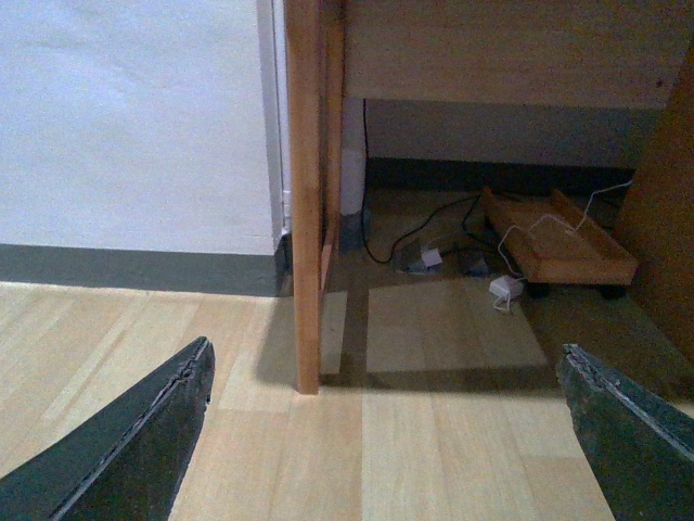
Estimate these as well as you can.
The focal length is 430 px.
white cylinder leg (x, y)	Not in frame.
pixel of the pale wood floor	[434, 435]
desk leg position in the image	[306, 217]
